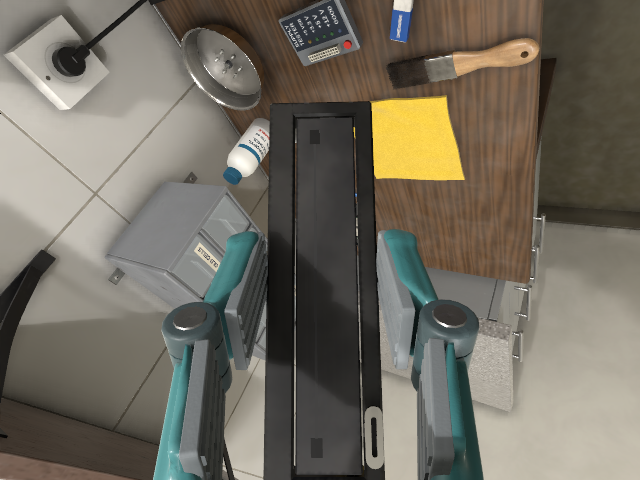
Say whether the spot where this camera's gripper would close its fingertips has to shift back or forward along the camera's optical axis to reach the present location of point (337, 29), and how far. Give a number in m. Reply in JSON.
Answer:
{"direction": "forward", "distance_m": 0.382}

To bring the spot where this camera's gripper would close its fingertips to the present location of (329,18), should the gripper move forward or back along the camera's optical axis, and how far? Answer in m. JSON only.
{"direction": "forward", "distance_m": 0.374}

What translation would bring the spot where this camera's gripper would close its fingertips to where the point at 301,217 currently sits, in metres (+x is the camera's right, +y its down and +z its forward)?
(-0.008, -0.023, 0.014)

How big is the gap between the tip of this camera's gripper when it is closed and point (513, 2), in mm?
452

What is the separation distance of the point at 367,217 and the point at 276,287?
0.04 meters

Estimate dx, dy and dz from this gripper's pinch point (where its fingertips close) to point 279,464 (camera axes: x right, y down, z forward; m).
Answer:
(-0.015, 0.064, -0.002)

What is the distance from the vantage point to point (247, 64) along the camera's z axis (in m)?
0.64

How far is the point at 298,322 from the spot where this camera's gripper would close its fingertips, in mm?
20

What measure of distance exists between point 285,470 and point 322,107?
0.449 ft

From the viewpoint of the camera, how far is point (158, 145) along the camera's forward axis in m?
0.68

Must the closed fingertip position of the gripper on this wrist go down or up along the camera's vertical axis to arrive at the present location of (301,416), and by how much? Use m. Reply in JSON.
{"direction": "down", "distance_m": 0.048}

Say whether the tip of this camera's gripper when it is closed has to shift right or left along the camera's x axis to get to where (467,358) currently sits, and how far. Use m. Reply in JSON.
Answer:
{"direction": "right", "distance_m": 0.037}

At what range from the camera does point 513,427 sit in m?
1.21

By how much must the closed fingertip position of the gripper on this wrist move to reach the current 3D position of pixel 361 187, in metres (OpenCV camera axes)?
(0.016, -0.035, 0.015)

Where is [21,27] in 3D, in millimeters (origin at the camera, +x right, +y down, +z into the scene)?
(-387, -276, 500)

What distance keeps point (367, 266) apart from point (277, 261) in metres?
0.03

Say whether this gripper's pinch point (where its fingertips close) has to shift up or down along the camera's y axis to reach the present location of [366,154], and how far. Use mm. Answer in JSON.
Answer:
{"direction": "up", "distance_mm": 48}

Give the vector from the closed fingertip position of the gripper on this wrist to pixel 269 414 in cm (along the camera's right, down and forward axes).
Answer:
(-1.8, 4.8, 0.1)

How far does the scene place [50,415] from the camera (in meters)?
0.57

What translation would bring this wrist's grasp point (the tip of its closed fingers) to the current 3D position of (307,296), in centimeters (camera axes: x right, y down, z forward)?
(-0.5, 0.7, 0.8)
